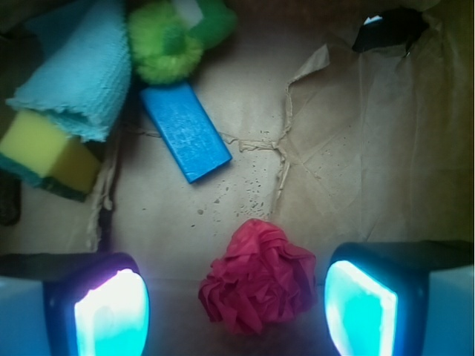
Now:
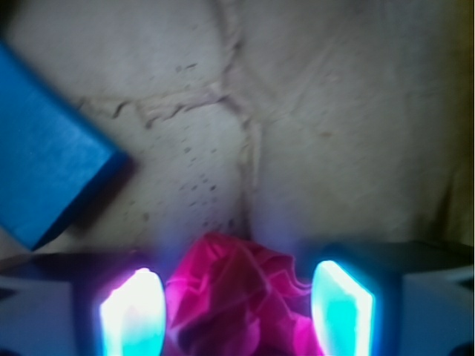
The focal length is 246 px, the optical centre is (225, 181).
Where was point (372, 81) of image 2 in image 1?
[347, 159]
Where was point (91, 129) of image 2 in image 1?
[225, 147]
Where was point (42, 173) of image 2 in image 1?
[204, 156]
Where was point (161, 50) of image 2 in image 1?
[256, 122]
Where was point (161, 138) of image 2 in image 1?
[244, 158]
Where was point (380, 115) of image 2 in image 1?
[347, 176]
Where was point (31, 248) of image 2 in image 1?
[189, 182]
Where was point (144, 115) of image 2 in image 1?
[241, 146]
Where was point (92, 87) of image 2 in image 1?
[224, 129]
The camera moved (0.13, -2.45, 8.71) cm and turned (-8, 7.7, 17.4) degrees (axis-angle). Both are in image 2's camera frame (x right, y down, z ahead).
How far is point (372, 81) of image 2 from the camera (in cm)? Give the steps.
Match in image 1: (347, 159)
Lens distortion: too large to triangulate
Estimated depth ~ 7.3 cm
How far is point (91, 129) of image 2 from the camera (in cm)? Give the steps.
Match in image 1: (225, 147)
Lens distortion: small
Without the rotation = (225, 147) rotated by (8, -7.7, -17.4) degrees = (176, 118)
Disparity in x = 176 - 91 = 85 px
Pixels from centre = 176 - 225 = -49 px
Depth = (focal length * move right - pixels from centre * move ahead) / disparity = (246 * 0.13 - (-49) * 8.71) / 85 = (31.98 - (-426.79)) / 85 = 458.77 / 85 = 5.4 cm
